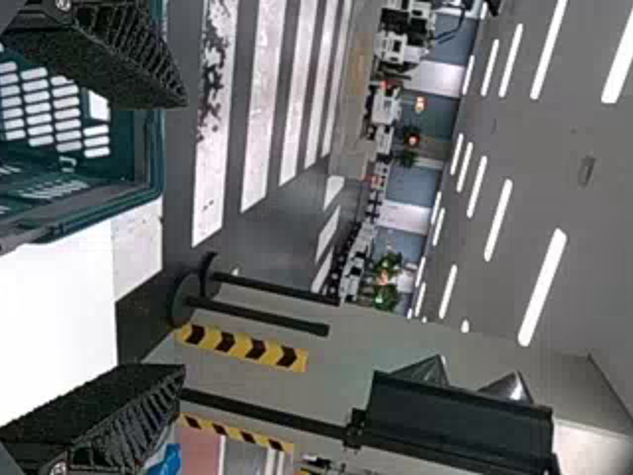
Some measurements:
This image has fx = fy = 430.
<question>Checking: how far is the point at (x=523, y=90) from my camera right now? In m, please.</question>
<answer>Approx. 6.39 m.</answer>
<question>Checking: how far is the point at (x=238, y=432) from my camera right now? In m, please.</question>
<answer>Approx. 2.73 m.</answer>
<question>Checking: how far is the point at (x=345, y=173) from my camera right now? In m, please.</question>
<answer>Approx. 6.65 m.</answer>
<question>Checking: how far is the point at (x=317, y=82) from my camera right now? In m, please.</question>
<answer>Approx. 4.71 m.</answer>
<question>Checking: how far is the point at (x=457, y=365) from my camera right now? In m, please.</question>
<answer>Approx. 2.63 m.</answer>
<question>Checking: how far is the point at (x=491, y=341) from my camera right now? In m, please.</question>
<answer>Approx. 2.95 m.</answer>
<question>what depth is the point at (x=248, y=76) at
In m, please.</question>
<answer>Approx. 2.85 m.</answer>
